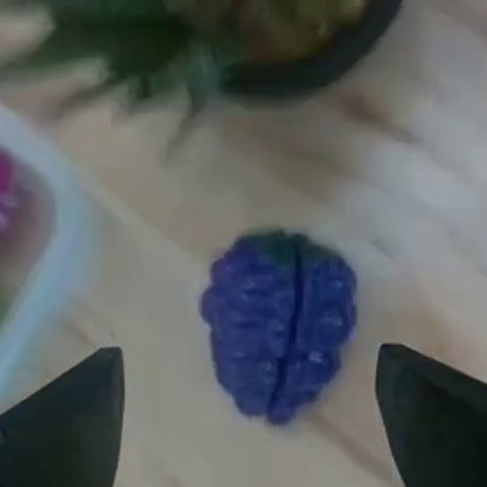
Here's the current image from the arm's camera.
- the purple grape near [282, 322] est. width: 47 millimeters
